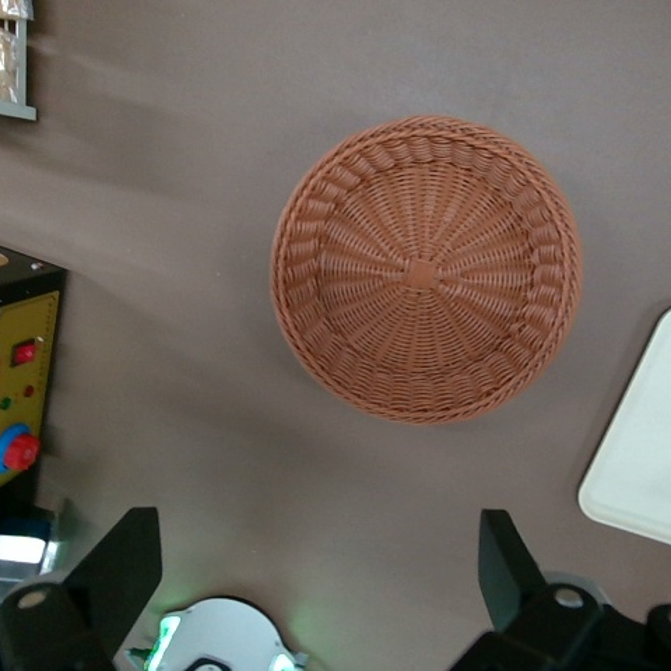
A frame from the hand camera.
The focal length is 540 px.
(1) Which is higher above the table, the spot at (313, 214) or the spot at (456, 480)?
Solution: the spot at (313, 214)
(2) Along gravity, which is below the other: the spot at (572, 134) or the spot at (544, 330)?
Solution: the spot at (572, 134)
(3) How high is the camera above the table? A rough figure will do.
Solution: 57 centimetres
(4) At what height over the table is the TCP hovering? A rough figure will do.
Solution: 43 centimetres
